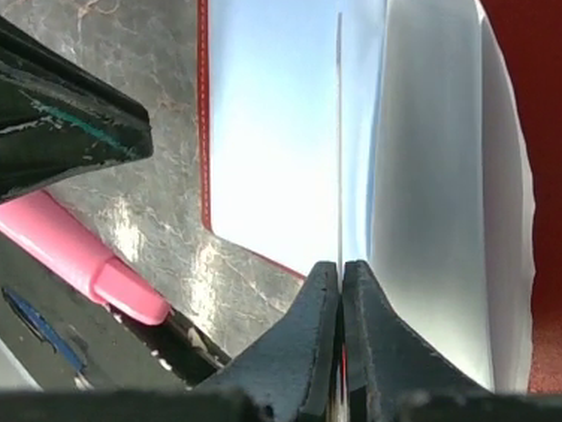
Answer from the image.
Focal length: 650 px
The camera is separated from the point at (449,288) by 15.9 cm.
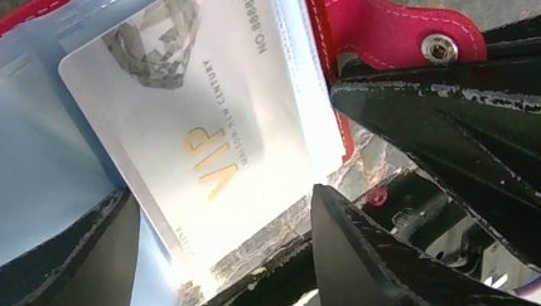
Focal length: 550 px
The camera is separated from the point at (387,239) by 10.7 cm.
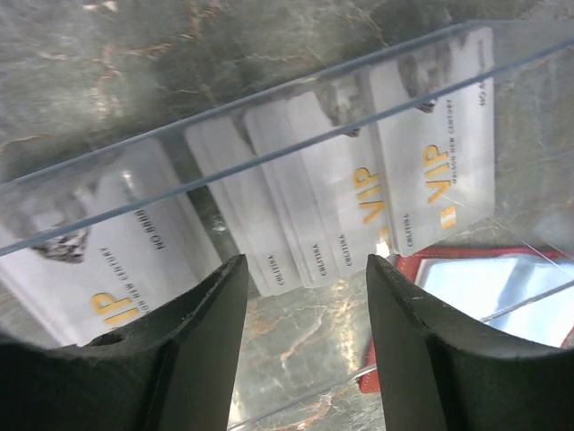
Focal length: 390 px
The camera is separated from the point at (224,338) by 10.6 cm.
